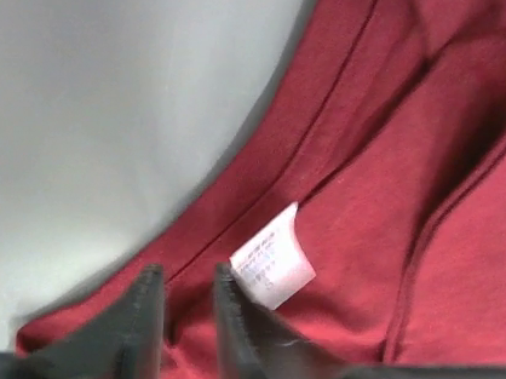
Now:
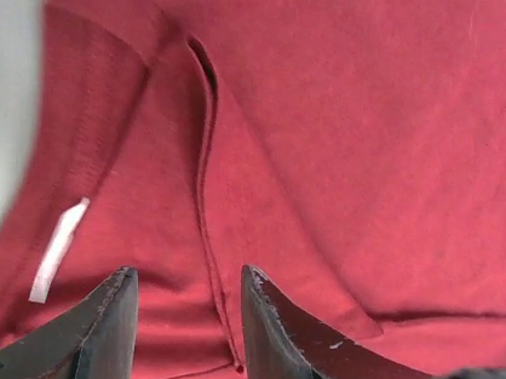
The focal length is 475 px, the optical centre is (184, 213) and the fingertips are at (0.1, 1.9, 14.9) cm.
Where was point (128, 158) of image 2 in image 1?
[362, 166]
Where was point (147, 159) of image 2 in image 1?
[381, 172]
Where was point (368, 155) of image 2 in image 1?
out of view
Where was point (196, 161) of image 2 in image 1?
[446, 193]
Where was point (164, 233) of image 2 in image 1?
[361, 262]
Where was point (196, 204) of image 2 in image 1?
[416, 239]
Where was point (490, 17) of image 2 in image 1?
out of view
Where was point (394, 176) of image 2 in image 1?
out of view
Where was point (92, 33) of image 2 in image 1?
out of view
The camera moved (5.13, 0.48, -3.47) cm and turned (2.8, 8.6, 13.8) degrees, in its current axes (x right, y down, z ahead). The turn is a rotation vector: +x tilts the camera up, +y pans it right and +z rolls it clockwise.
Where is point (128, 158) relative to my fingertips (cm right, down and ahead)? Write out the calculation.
Same point in image 1: (362, 166)
Lens distortion: small
Without the rotation = (362, 166) rotated by (-2.8, -8.6, -13.8) degrees = (272, 160)
Parallax in x = 272 - 128 = 144 px
Pixels from centre = 272 - 184 = 88 px
Depth = (focal length · move right - pixels from centre · move ahead) / parallax = (475 · 5.13 - 88 · (-3.47)) / 144 = (2436.75 - (-305.36)) / 144 = 2742.11 / 144 = 19.0 cm
Right of the camera = (x - centre x) · depth / focal length = (128 - 184) · 19.0 / 475 = -2.2 cm
Down from the camera = (y - centre y) · depth / focal length = (158 - 213) · 19.0 / 475 = -2.2 cm
Offset = (right, down, depth) - fingertips = (-2.2, -2.2, 19.0) - (0.1, 1.9, 14.9) = (-2.3, -4.1, 4.1) cm
If I closed now, would that point be between the fingertips? no
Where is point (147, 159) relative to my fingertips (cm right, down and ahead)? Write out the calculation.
Same point in image 1: (381, 172)
Lens distortion: small
Without the rotation = (381, 172) rotated by (-2.8, -8.6, -13.8) degrees = (290, 161)
Parallax in x = 290 - 147 = 143 px
Pixels from centre = 290 - 184 = 106 px
Depth = (focal length · move right - pixels from centre · move ahead) / parallax = (475 · 5.13 - 106 · (-3.47)) / 143 = (2436.75 - (-367.82)) / 143 = 2804.57 / 143 = 19.6 cm
Right of the camera = (x - centre x) · depth / focal length = (147 - 184) · 19.6 / 475 = -1.5 cm
Down from the camera = (y - centre y) · depth / focal length = (159 - 213) · 19.6 / 475 = -2.2 cm
Offset = (right, down, depth) - fingertips = (-1.5, -2.2, 19.6) - (0.1, 1.9, 14.9) = (-1.6, -4.1, 4.7) cm
If I closed now, would that point be between the fingertips? no
